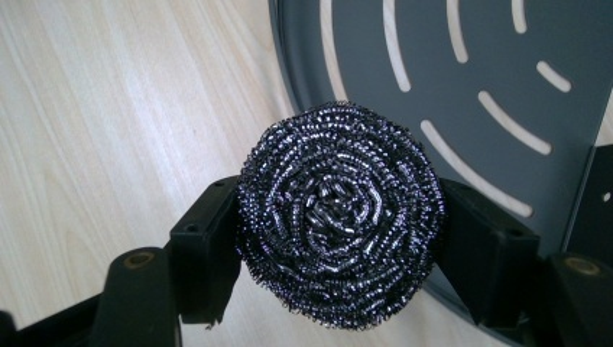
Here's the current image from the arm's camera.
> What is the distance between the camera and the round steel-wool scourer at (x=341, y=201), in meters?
Close to 0.078 meters.
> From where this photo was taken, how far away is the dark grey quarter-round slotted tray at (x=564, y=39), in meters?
Roughly 0.195 meters from the viewpoint.
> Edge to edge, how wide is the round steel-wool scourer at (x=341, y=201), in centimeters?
Approximately 5.4 centimeters.
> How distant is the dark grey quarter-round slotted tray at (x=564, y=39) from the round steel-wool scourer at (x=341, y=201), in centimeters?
Roughly 21.2 centimeters.
